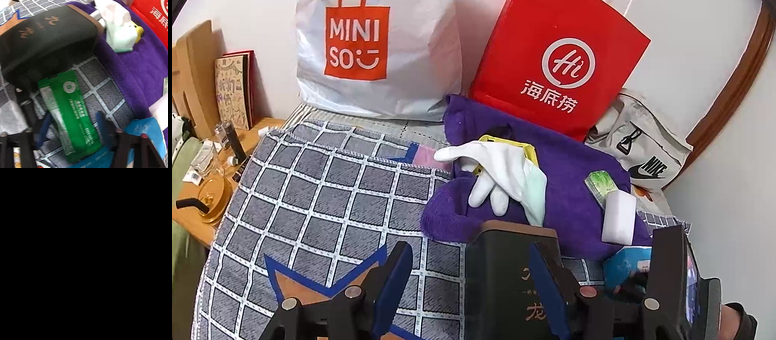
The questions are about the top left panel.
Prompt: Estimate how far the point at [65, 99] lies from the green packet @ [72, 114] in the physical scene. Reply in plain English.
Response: My estimate is 2.1 cm.

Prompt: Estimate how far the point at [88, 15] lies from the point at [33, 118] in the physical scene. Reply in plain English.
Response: My estimate is 15.6 cm.

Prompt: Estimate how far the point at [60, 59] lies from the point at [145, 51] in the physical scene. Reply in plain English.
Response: My estimate is 20.0 cm.

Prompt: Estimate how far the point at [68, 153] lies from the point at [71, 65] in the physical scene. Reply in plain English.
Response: My estimate is 12.5 cm.

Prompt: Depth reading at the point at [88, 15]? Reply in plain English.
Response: About 9.4 cm.

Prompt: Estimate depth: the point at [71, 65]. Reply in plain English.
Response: The point at [71, 65] sits about 13.0 cm away.

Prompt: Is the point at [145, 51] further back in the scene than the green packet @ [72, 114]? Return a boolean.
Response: True

